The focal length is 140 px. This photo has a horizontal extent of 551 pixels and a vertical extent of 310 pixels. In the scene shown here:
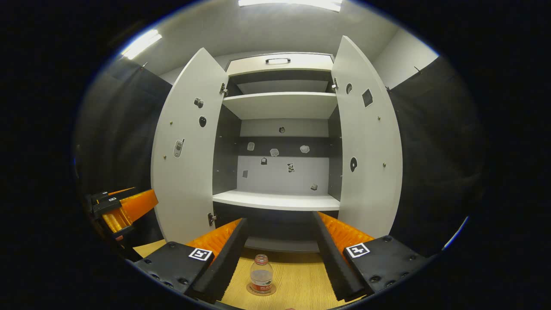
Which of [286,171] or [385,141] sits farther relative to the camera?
[286,171]

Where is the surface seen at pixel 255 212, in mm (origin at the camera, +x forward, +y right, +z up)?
(787, -128, -384)

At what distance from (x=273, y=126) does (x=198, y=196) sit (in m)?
0.61

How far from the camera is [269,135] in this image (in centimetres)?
81.9

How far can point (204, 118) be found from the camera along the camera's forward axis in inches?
16.64

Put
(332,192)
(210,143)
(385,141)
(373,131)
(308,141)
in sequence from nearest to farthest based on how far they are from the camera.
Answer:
(385,141)
(373,131)
(210,143)
(332,192)
(308,141)

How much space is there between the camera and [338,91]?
44.6cm

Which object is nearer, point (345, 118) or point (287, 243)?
point (345, 118)

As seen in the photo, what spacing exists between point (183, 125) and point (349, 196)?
0.56 meters

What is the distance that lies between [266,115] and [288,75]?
11.19 inches

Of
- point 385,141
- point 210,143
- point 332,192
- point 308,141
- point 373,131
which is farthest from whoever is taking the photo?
point 308,141

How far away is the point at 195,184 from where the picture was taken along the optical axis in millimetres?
390

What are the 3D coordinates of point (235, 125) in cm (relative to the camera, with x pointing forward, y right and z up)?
(74.4, -23.2, 21.1)

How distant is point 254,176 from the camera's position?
2.648 ft

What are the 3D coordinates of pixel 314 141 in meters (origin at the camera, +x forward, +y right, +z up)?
(0.785, 0.224, 0.111)

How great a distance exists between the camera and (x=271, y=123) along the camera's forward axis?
82.2 centimetres

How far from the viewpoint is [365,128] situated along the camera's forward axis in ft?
0.93

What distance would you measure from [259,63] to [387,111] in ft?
2.00

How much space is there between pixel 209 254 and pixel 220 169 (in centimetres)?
56.7

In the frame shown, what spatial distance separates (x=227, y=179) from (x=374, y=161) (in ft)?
2.10

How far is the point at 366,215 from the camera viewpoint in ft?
0.83

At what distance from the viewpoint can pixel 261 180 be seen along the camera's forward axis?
0.80 meters

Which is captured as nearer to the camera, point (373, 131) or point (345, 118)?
point (373, 131)
